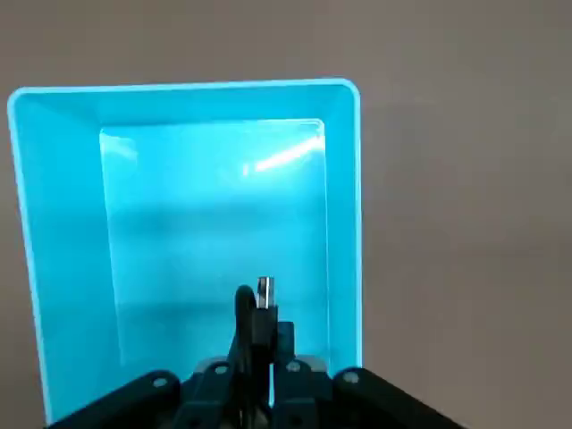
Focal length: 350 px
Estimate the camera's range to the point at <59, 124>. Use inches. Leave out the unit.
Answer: 10.9
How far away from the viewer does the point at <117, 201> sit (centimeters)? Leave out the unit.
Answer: 33.6
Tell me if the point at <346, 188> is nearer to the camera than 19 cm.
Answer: No.
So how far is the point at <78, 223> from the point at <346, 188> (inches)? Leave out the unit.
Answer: 9.1
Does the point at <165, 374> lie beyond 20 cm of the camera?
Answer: No.
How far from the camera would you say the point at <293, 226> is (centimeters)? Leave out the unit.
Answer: 34.2
